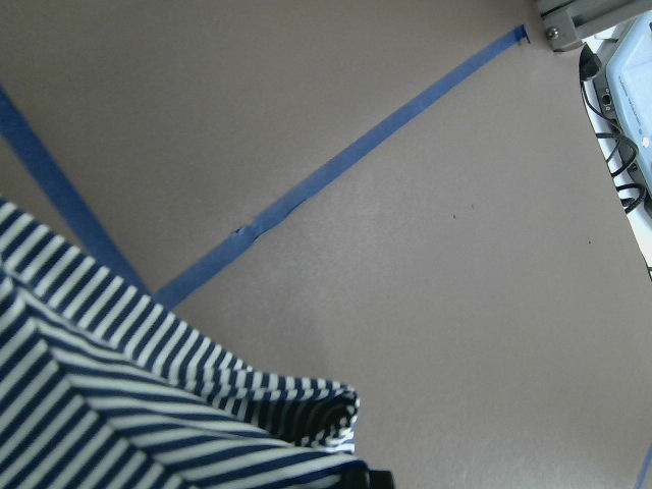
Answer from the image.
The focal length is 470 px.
From where the camera sits, does the spot at pixel x=98, y=392 lie nearer than the spot at pixel x=266, y=251? -> yep
i need the depth for the spot at pixel x=227, y=45
(Unit: m) Number only. -> 0.221
I want to know how far the spot at pixel x=150, y=127 is from the camera. (Unit: m) Number only. -> 0.197
Which one's further back, the spot at pixel x=66, y=44 or the spot at pixel x=49, y=404? -> spot at pixel x=66, y=44
Find the depth of the spot at pixel x=88, y=249. (Unit: m) Number only. -> 0.180
Taking depth into account, what's the distance between the spot at pixel x=88, y=249 and the spot at pixel x=66, y=44 in m? Number only. -> 0.080
